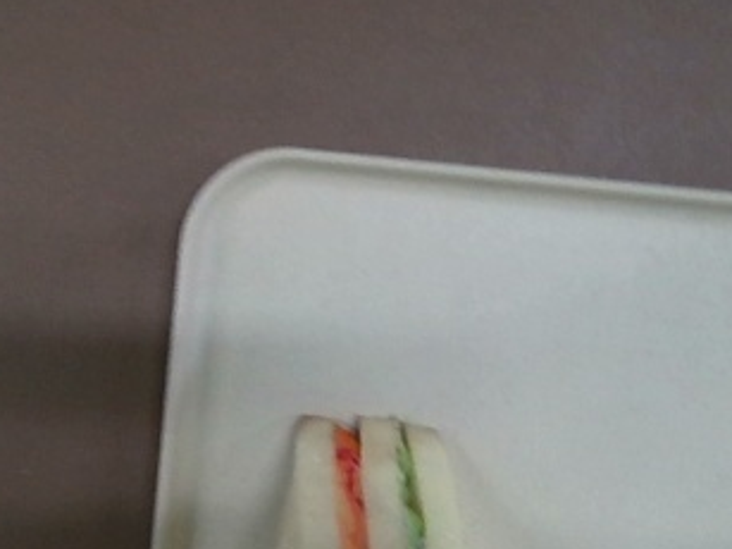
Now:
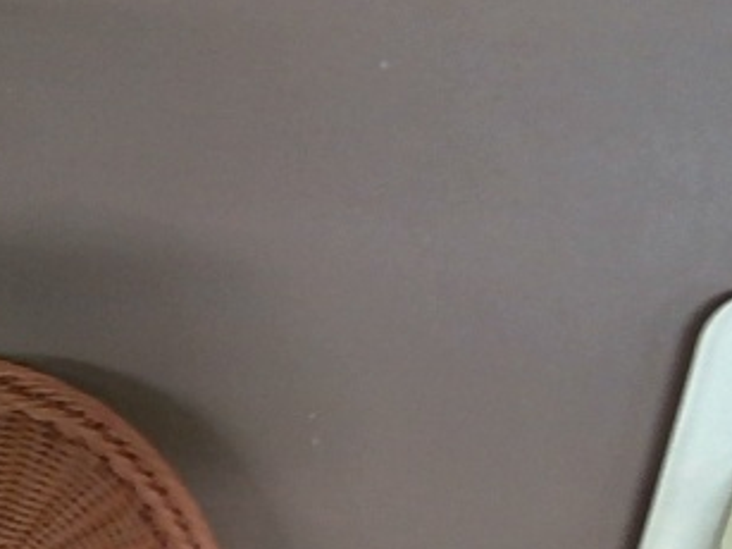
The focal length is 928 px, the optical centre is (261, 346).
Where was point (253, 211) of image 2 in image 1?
out of view
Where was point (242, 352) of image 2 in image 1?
out of view
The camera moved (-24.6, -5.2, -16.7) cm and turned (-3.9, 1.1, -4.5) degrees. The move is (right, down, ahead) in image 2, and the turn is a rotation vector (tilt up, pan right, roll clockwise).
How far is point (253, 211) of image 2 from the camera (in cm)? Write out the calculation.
In image 1: out of view, so can't triangulate
Estimated depth ≈ 48.0 cm
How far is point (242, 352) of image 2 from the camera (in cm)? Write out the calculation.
In image 1: out of view, so can't triangulate
Estimated depth ≈ 49.2 cm
